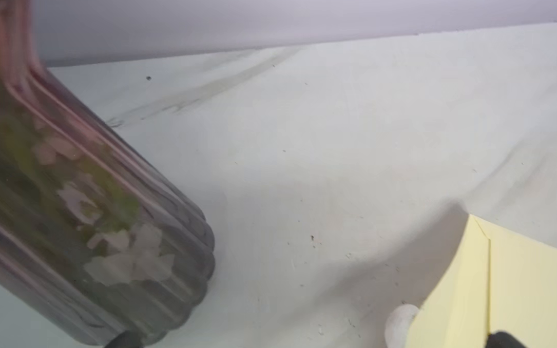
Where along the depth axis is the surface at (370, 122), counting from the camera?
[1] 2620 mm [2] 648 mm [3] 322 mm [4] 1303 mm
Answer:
3
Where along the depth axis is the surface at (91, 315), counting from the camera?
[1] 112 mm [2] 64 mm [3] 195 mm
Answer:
3
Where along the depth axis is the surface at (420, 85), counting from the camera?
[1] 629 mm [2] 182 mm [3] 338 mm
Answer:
3
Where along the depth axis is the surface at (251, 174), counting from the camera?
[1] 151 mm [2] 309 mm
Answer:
2
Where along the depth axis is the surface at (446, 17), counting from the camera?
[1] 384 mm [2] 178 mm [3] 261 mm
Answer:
1
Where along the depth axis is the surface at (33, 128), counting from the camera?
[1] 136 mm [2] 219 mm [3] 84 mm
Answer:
1
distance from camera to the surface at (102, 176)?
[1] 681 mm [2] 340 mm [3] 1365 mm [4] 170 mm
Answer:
4
